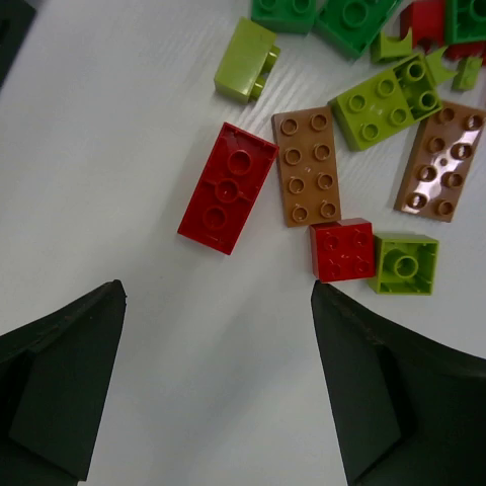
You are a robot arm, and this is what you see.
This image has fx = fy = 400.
(1) Reading the scene left to right like a line of text, which comes first, the larger green brick at (472,20) or the red lego at (241,159)?
Solution: The red lego
(2) Which side of the red lego at (241,159) is the inner side, facing the larger green brick at (472,20), in the image, left or right?
Solution: Right
